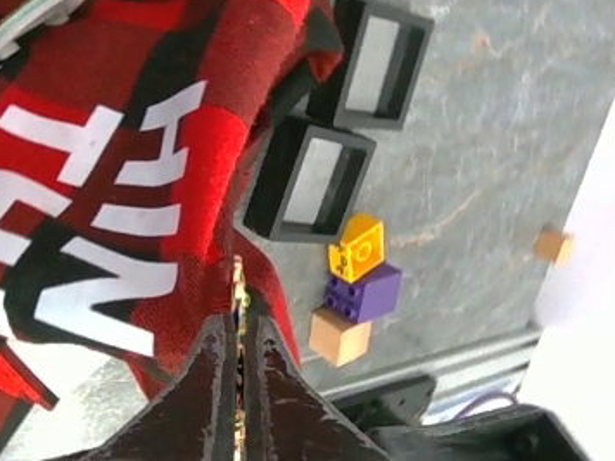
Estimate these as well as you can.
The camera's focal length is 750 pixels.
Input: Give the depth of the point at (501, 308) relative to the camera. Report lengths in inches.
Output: ~29 inches
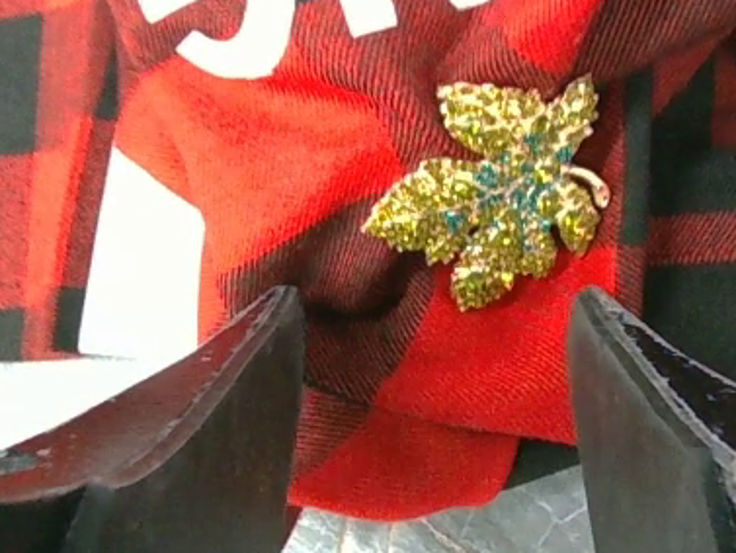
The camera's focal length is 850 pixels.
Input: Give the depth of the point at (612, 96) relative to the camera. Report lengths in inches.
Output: ~5 inches
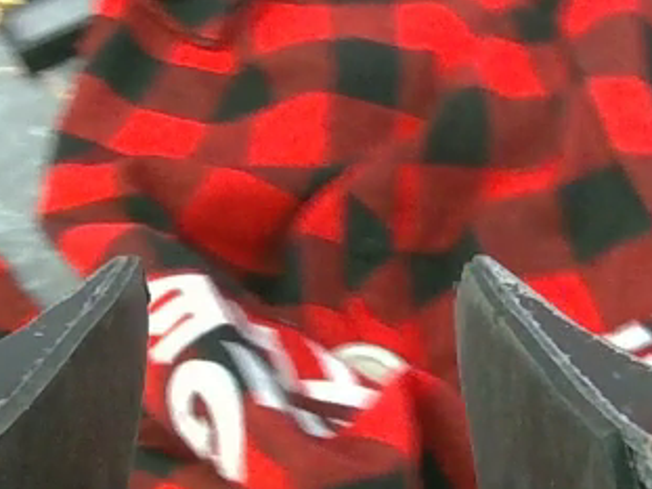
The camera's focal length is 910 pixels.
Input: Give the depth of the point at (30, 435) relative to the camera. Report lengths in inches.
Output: ~3 inches
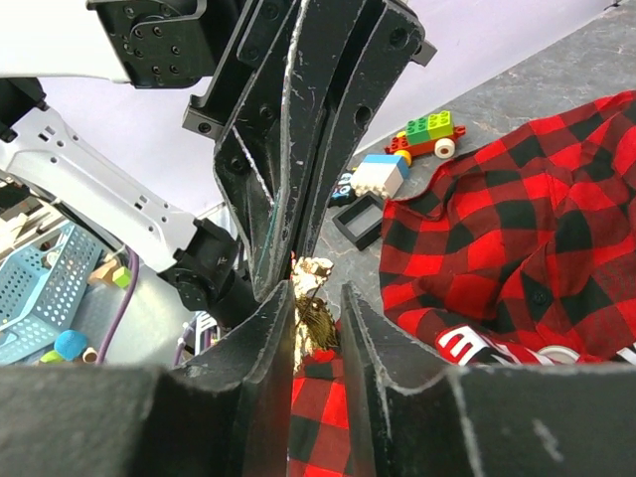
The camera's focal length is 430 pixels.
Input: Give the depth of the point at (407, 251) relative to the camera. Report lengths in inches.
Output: ~20 inches
